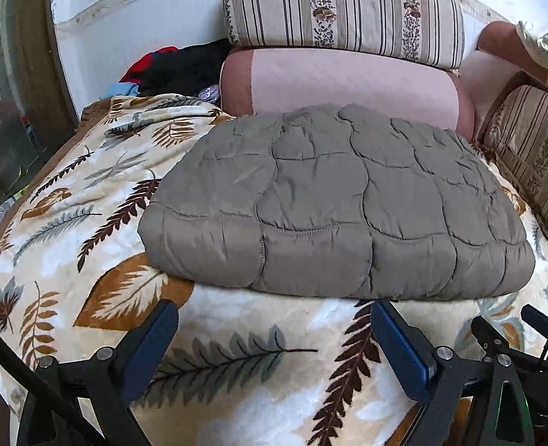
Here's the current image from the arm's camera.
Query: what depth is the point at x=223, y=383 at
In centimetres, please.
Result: 18.7 centimetres
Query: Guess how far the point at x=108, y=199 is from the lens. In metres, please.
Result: 0.368 metres
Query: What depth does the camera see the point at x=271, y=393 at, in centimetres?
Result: 18.1 centimetres
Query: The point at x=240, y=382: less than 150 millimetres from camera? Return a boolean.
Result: False
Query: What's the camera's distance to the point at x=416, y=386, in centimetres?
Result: 5.9 centimetres
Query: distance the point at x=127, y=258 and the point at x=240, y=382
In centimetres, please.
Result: 21.9 centimetres
